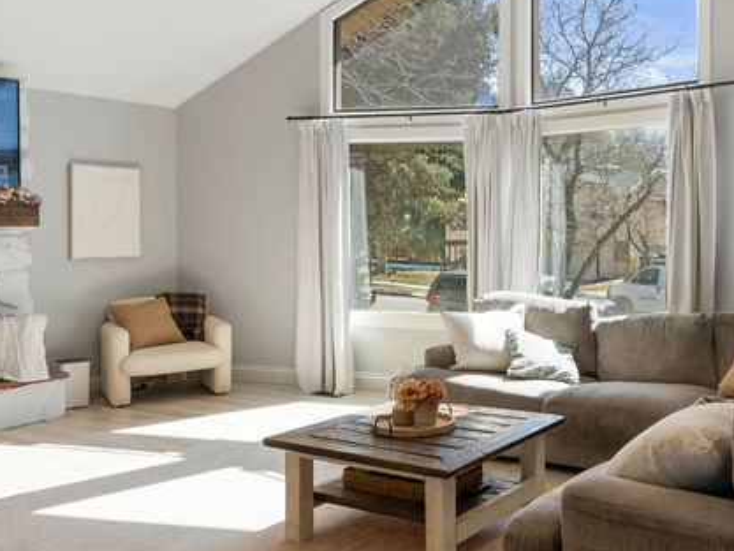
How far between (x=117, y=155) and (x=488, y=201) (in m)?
3.29

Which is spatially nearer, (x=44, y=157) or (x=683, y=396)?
(x=683, y=396)

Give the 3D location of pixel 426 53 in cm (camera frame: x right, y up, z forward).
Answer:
(50, 177, 657)

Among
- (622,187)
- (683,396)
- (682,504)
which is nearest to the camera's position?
(682,504)

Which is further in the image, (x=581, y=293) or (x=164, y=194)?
(x=164, y=194)

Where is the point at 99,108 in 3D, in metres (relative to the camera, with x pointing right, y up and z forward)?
(-2.11, 1.40, 7.40)

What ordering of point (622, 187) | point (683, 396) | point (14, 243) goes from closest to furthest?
point (683, 396)
point (622, 187)
point (14, 243)

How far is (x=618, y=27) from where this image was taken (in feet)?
18.1

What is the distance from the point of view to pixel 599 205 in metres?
5.68

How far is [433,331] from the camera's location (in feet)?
21.9

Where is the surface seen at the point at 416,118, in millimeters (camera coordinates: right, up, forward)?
(416, 1250, 6595)

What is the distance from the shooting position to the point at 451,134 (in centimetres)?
646

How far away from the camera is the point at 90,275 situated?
293 inches

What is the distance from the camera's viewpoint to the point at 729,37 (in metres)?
4.88

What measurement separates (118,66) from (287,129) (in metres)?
1.35

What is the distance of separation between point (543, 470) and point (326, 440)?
1.03 meters

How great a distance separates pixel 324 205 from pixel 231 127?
130 centimetres

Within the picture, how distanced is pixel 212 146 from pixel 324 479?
13.0 ft

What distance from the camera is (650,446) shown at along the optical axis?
8.26ft

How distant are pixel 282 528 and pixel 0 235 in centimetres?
385

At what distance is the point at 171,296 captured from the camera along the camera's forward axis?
7723 millimetres

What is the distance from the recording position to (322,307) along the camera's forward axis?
698cm

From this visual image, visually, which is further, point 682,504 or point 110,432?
point 110,432
